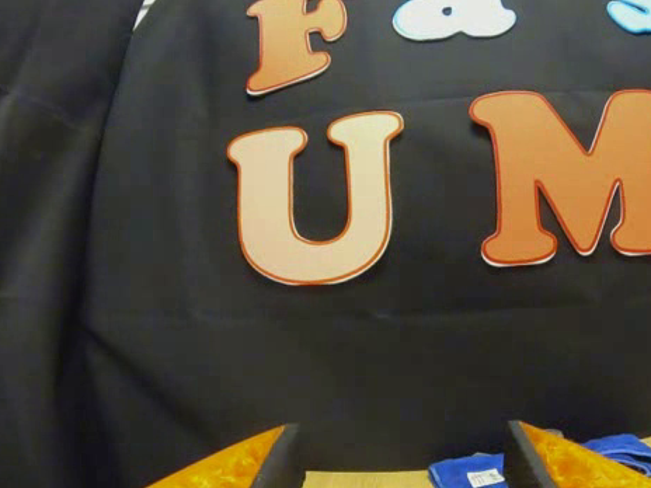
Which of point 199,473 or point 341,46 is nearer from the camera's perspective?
point 199,473

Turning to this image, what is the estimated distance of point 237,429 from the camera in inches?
27.67

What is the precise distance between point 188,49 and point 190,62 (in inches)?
1.50

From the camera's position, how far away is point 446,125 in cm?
65.7

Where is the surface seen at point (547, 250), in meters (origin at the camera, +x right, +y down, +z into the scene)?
(0.330, 0.011, 0.611)

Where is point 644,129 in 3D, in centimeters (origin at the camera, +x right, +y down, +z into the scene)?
(51.5, -21.8, 57.8)

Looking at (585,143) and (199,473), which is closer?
(199,473)

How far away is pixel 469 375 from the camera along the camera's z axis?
63.4cm

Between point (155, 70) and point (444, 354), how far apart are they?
80.6cm

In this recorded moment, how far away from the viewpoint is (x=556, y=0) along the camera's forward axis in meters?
0.627

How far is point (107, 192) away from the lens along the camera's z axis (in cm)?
78.1

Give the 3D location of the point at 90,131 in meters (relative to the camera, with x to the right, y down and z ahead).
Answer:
(-0.491, -0.254, 0.806)

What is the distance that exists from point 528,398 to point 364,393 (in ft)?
0.857

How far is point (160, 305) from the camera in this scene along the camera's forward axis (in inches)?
29.05

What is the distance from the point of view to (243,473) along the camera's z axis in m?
0.109

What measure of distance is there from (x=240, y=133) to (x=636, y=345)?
0.775m

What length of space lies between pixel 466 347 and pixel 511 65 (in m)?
0.528

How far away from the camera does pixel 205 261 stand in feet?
2.388

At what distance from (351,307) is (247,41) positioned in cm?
58.4

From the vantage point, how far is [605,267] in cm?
59.5
